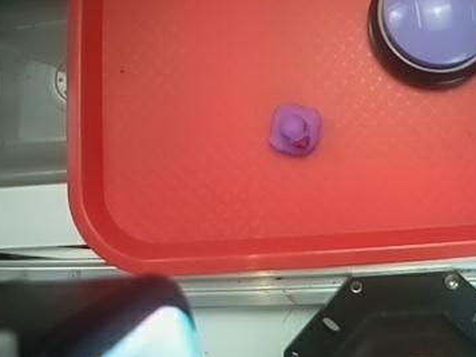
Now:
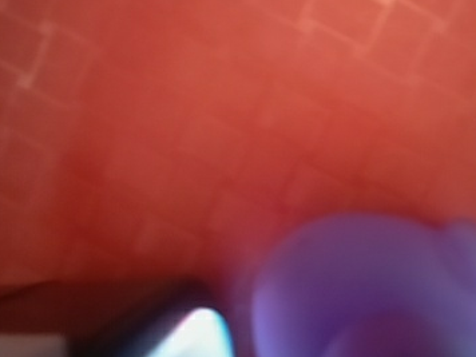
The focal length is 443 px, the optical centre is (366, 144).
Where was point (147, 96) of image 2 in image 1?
[257, 74]
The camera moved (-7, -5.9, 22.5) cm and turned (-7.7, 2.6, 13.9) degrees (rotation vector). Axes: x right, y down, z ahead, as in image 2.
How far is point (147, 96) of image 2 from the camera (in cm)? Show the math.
Match in image 1: (257, 74)
Lens distortion: small
With the camera's turn undone = (257, 74) rotated by (7.7, -2.6, -13.9) degrees = (211, 43)
Parallax in x = 211 - 147 = 64 px
Pixels from centre = 211 - 366 = -155 px
Depth = (focal length · move right - pixels from centre · move ahead) / parallax = (443 · (-7) - (-155) · 22.5) / 64 = (-3101 - (-3487.5)) / 64 = 386.5 / 64 = 6.0 cm
